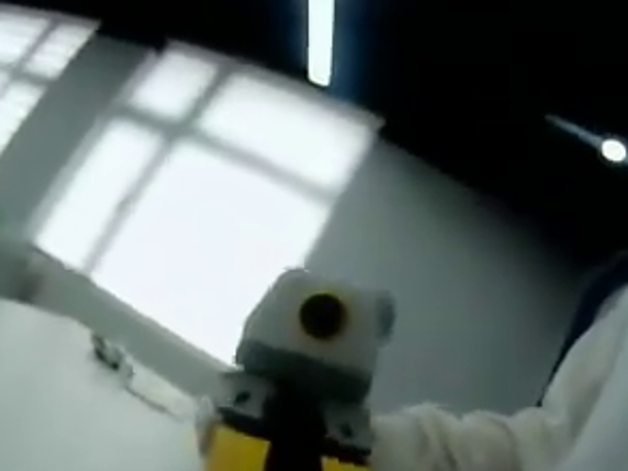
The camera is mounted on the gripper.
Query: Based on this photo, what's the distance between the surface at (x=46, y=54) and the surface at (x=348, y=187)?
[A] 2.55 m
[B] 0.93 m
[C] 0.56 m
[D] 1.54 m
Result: [A]
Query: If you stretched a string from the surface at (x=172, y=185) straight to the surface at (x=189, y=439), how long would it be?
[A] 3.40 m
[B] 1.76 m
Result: [B]
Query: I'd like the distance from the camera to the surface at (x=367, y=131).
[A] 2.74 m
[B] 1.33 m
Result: [A]
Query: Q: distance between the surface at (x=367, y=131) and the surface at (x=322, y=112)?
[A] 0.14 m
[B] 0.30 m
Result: [B]
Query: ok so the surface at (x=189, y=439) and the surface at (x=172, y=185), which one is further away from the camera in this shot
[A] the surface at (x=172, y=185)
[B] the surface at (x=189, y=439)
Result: [A]
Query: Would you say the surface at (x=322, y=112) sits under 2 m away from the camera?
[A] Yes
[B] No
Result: [B]
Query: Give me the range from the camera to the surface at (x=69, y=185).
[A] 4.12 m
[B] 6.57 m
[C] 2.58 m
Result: [C]
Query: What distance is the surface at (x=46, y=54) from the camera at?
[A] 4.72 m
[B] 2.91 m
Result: [B]
